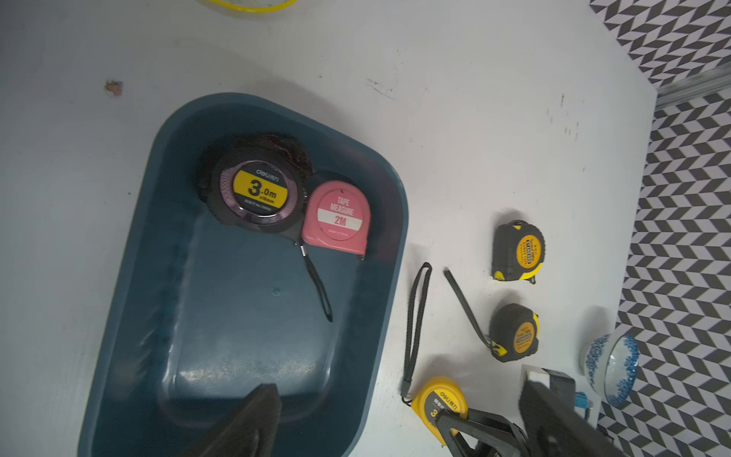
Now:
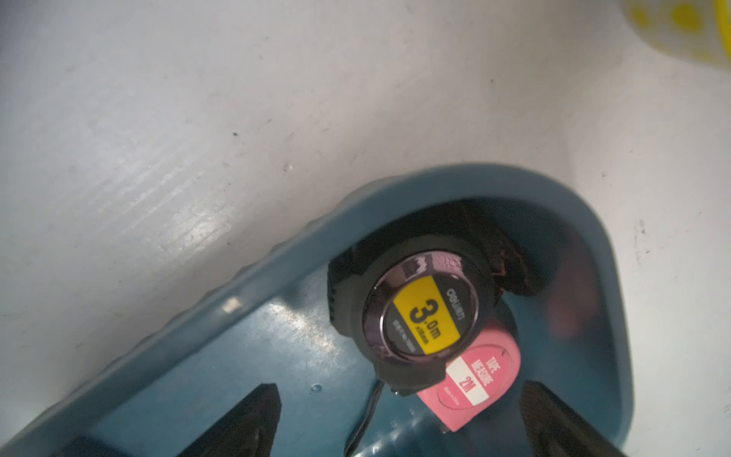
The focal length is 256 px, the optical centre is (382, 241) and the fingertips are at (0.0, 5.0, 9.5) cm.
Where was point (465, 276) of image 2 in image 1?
[258, 160]
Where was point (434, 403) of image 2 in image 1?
[331, 242]
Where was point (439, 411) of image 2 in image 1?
[340, 246]
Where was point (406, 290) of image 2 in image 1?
[235, 182]
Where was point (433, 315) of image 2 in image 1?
[262, 187]
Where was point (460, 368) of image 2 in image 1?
[325, 214]
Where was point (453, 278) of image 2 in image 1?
[252, 164]
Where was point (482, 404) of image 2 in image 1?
[362, 226]
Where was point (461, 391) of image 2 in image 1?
[341, 226]
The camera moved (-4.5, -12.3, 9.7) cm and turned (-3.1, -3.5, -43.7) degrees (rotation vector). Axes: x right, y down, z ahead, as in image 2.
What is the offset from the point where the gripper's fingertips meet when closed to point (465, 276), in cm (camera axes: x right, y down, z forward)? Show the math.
Match in image 1: (258, 160)
Lens distortion: small
Corrected for the turn = (258, 160) rotated by (3.1, 3.5, 43.7) degrees = (367, 89)
Parallax in y = 89 − 276 = -187 px
Pixels from centre = 89 − 241 = -152 px
Depth = (focal length × move down − pixels from centre × move ahead) ÷ parallax = (256 × (-12.3) − (-152) × 9.7) ÷ (-187) = (-3148.8 − (-1474.4)) ÷ (-187) = -1674.4 ÷ (-187) = 9.0 cm
Right of the camera = (x − centre x) × depth ÷ focal length = (465 − 382) × 9.0 ÷ 256 = 2.9 cm
Down from the camera = (y − centre y) × depth ÷ focal length = (276 − 241) × 9.0 ÷ 256 = 1.2 cm
Offset = (right, down, depth) − fingertips = (2.9, 1.2, 9.0) − (0.0, 5.0, 9.5) = (2.9, -3.8, -0.5) cm
Would closing now pinch that exact spot? no
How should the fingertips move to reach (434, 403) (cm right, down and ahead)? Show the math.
Match in image 1: (331, 242)
Lens distortion: small
Corrected for the turn = (331, 242) rotated by (3.1, 3.5, 43.7) degrees = (364, 200)
Parallax in y = 200 − 403 = -203 px
Pixels from centre = 200 − 241 = -41 px
Depth = (focal length × move down − pixels from centre × move ahead) ÷ parallax = (256 × (-12.3) − (-41) × 9.7) ÷ (-203) = (-3148.8 − (-397.7)) ÷ (-203) = -2751.1 ÷ (-203) = 13.6 cm
Right of the camera ≈ 2.7 cm
Down from the camera ≈ 8.1 cm
Offset = (right, down, depth) − fingertips = (2.7, 8.1, 13.6) − (0.0, 5.0, 9.5) = (2.7, 3.1, 4.1) cm
Would closing now pinch that exact spot? no
